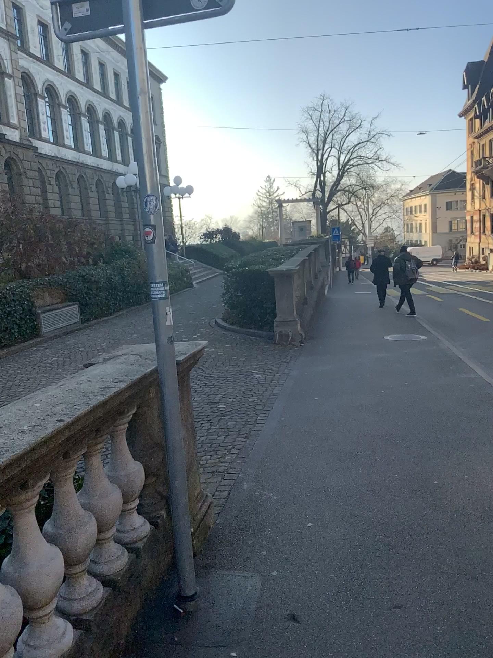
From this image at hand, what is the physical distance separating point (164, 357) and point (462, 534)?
6.16ft

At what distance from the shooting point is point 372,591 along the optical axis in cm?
247

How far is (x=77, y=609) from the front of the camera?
6.52 feet

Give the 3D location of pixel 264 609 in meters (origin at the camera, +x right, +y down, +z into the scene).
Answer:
(0.08, 1.24, 2.37)

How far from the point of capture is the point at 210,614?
2.34 meters

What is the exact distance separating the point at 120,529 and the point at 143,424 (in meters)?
0.54

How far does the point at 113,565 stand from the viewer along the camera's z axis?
86.6 inches

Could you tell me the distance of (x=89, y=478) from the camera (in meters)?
2.20

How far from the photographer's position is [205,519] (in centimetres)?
311

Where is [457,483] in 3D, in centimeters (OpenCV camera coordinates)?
(139, 106, 357)

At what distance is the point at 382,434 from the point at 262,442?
100 cm

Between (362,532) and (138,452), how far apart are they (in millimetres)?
1289

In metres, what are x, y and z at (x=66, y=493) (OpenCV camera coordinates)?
(-0.63, 0.60, 1.91)

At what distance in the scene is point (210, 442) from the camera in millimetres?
4645

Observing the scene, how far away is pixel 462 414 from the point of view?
16.3ft

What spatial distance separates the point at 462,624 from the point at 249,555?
3.38 feet

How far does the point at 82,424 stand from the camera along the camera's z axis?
1.84 metres
